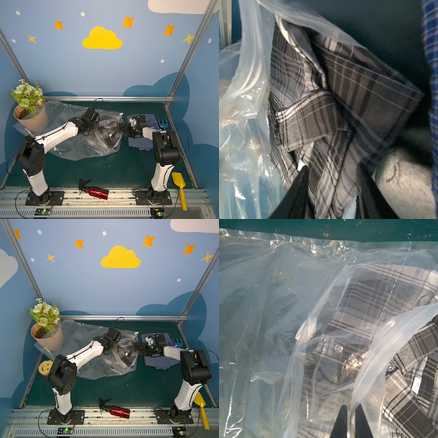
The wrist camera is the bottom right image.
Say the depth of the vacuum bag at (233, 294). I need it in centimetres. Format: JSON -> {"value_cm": 24.8}
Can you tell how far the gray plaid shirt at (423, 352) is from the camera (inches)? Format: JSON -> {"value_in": 6.8}
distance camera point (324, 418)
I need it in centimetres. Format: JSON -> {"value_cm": 17.5}
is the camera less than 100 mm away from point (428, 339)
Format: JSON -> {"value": false}
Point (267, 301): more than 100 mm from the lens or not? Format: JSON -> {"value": true}
